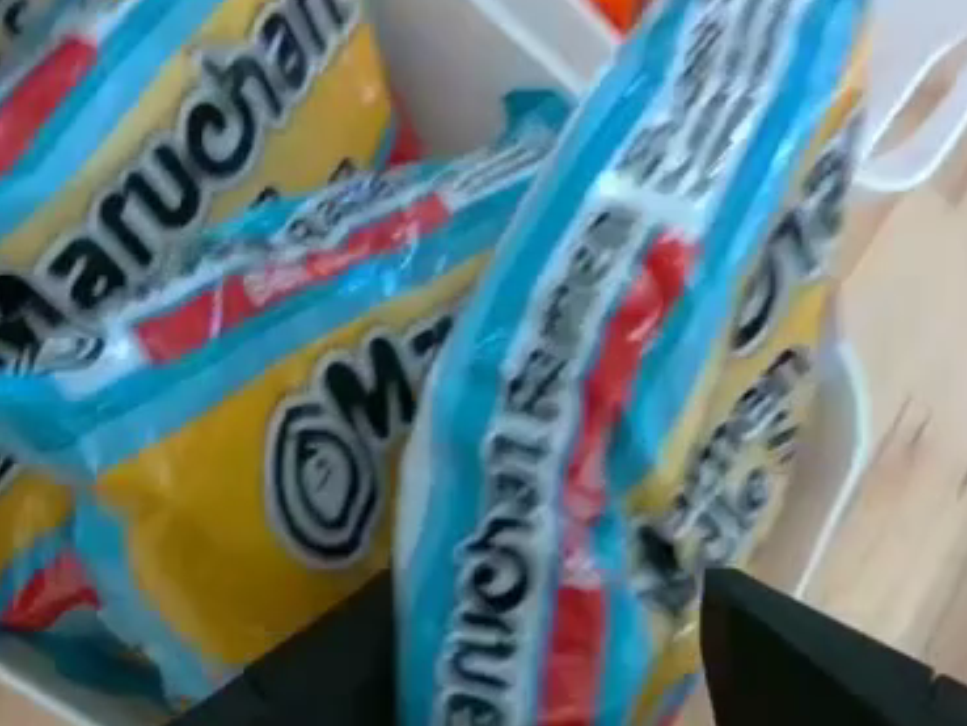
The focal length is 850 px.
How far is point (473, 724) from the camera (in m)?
0.08
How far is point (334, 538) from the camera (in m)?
0.11
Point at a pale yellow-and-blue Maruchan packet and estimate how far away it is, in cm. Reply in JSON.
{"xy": [575, 386], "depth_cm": 8.1}
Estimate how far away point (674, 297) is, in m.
0.08
